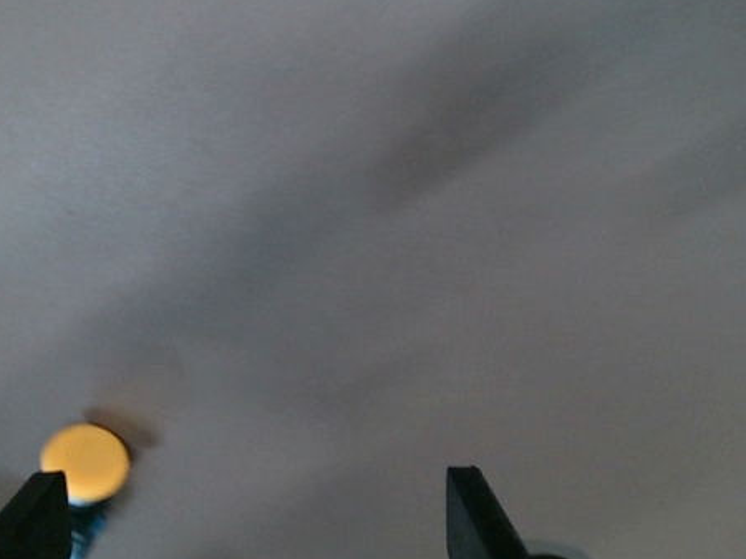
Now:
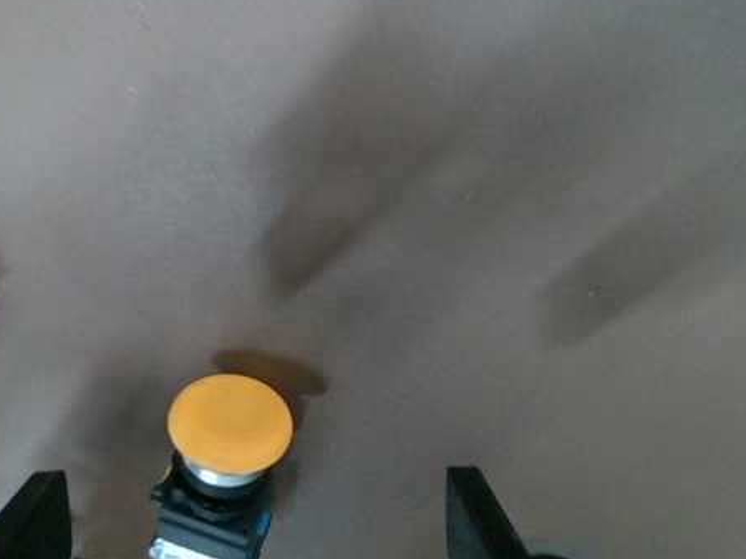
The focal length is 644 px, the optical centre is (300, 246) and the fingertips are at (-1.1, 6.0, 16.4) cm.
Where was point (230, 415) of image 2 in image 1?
[85, 458]
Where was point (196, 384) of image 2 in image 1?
[64, 431]
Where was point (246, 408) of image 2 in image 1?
[96, 454]
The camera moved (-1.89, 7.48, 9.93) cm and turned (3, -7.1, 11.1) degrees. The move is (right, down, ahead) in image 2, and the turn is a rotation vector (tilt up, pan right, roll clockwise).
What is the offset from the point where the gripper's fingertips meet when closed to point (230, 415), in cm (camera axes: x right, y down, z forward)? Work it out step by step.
Same point in image 1: (85, 458)
Lens distortion: small
Without the rotation = (85, 458) rotated by (-3, 7.1, -11.1) degrees = (214, 519)
Parallax in y = 519 - 415 = 104 px
Pixels from centre = 519 - 246 = 273 px
Depth = (focal length * move down - pixels from centre * move ahead) / parallax = (644 * 7.48 - 273 * 9.93) / 104 = (4817.12 - 2710.89) / 104 = 2106.23 / 104 = 20.3 cm
Right of the camera = (x - centre x) * depth / focal length = (230 - 300) * 20.3 / 644 = -2.2 cm
Down from the camera = (y - centre y) * depth / focal length = (415 - 246) * 20.3 / 644 = 5.3 cm
From the fingertips = (right, down, depth) - fingertips = (-2.2, 5.3, 20.3) - (-1.1, 6.0, 16.4) = (-1.1, -0.7, 3.9) cm
Between the fingers? no
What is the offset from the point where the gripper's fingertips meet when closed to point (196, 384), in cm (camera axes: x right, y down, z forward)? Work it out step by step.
Same point in image 1: (64, 431)
Lens distortion: small
Without the rotation = (64, 431) rotated by (-3, 7.1, -11.1) degrees = (189, 495)
Parallax in y = 495 - 384 = 111 px
Pixels from centre = 495 - 246 = 249 px
Depth = (focal length * move down - pixels from centre * move ahead) / parallax = (644 * 7.48 - 249 * 9.93) / 111 = (4817.12 - 2472.57) / 111 = 2344.55 / 111 = 21.1 cm
Right of the camera = (x - centre x) * depth / focal length = (196 - 300) * 21.1 / 644 = -3.4 cm
Down from the camera = (y - centre y) * depth / focal length = (384 - 246) * 21.1 / 644 = 4.5 cm
From the fingertips = (right, down, depth) - fingertips = (-3.4, 4.5, 21.1) - (-1.1, 6.0, 16.4) = (-2.3, -1.5, 4.7) cm
Between the fingers? no
